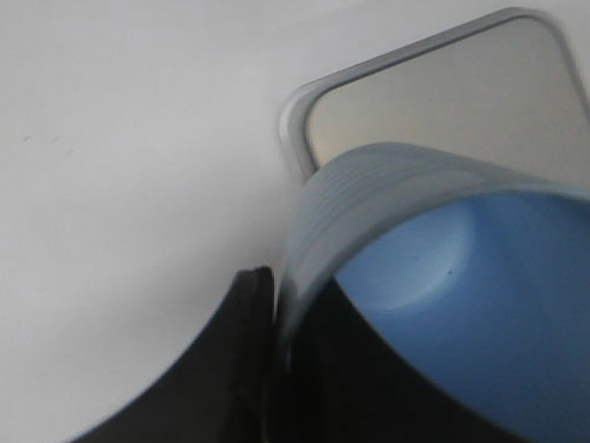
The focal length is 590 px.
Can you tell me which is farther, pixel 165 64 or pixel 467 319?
pixel 165 64

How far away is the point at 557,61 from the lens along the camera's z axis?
27.7cm

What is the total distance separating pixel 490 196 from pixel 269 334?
0.141 meters

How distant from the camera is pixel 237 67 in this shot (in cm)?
29.1

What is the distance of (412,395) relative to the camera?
3.04 inches

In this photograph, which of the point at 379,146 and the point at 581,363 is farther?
the point at 379,146

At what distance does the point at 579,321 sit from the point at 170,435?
151 mm

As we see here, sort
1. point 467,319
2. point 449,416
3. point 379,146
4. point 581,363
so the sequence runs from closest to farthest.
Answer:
point 449,416
point 581,363
point 467,319
point 379,146

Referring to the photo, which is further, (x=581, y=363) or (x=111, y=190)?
(x=111, y=190)

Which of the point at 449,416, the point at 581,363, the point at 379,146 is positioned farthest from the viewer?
the point at 379,146

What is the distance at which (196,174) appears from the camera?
287 millimetres

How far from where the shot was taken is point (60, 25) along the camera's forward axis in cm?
27.7

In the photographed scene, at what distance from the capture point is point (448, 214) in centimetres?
21.6

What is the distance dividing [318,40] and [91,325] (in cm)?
17.8

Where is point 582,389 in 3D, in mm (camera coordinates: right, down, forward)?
(78, 46, 168)

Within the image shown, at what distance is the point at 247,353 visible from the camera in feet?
0.291

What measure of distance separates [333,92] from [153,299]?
0.129 metres

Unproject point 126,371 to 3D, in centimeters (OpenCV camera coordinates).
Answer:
(-7.9, 7.0, 28.0)

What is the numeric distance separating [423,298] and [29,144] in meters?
0.192

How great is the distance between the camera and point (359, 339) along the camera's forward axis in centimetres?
9.4

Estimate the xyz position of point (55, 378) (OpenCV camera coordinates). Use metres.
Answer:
(-0.110, 0.072, 0.275)

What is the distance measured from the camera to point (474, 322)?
0.200 m

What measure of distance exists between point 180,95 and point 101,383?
0.464 feet
